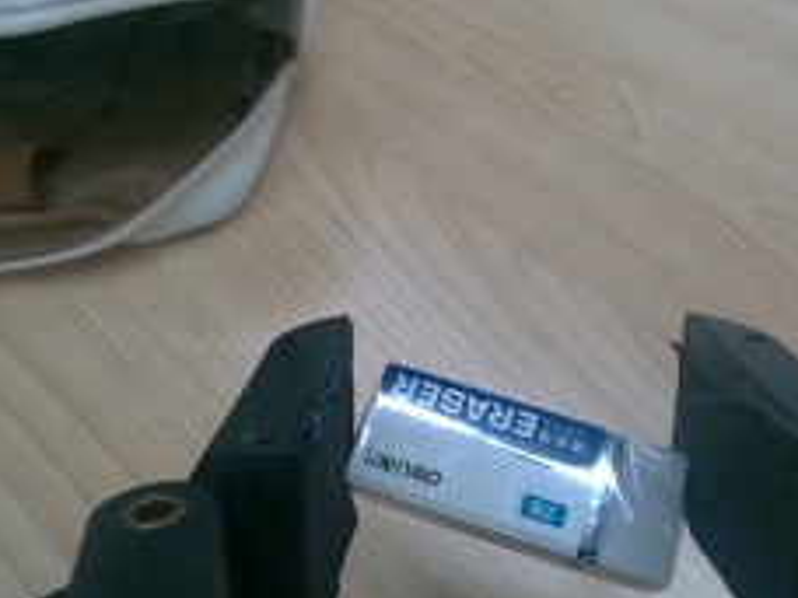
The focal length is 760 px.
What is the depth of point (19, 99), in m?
0.221
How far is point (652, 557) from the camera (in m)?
0.081
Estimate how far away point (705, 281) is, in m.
0.184
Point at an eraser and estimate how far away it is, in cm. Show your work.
Pixel: (516, 470)
Endpoints: (360, 425), (680, 528)
Span in pixels = √((680 - 360)² + (528 - 425)²) = 336 px
Physical span ≈ 3.6 cm
Distance from the camera = focal length · physical span / span in pixels = 760 · 3.6 / 336 = 8.1 cm
